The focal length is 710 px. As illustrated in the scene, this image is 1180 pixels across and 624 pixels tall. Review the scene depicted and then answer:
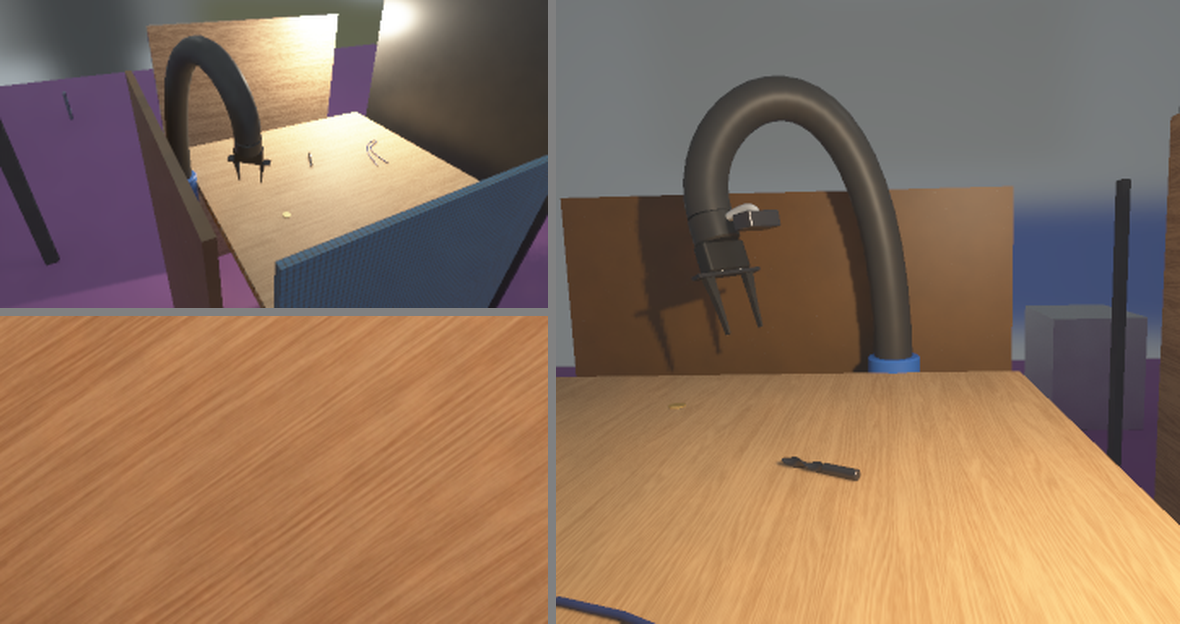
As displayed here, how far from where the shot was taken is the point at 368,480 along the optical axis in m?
0.23

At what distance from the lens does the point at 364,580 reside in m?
0.23

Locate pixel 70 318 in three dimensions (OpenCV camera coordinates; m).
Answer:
(-0.070, -0.053, 0.249)

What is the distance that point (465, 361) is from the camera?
23.4 cm

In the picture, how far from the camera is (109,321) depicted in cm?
24.7

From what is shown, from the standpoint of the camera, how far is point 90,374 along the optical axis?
246 millimetres

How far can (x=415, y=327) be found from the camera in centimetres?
23.7

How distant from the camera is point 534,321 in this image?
23.4 cm

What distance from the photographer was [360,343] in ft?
0.78

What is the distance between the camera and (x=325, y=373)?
238 millimetres

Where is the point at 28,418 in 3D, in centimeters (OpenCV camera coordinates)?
(-8.3, -1.8, 24.6)
